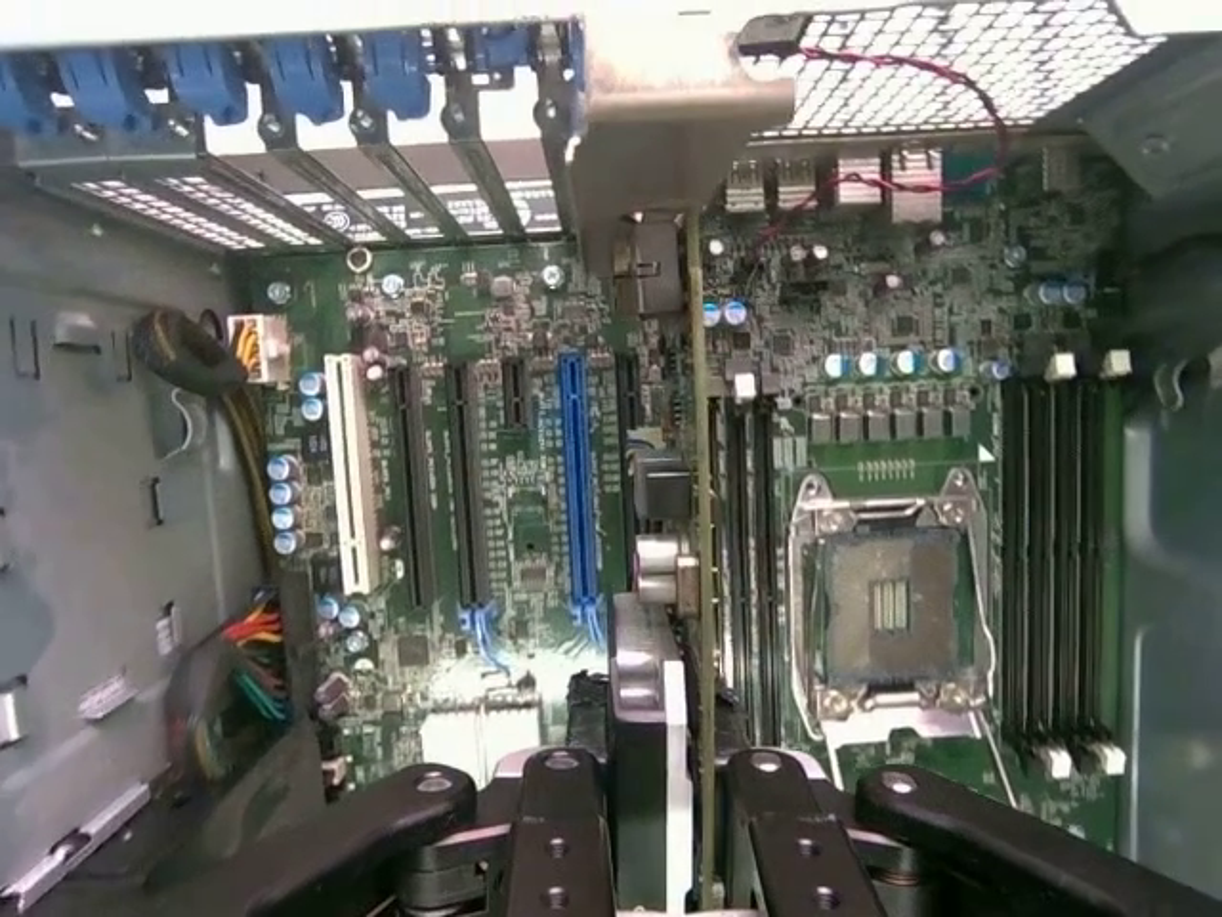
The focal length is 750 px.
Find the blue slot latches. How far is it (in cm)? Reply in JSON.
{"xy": [306, 77], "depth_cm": 15.1}
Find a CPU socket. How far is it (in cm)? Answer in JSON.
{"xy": [888, 614], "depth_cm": 28.6}
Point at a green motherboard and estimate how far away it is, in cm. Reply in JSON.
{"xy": [896, 362], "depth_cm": 27.1}
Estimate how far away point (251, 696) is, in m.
0.252
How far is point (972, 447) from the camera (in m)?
0.281
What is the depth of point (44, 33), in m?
0.122
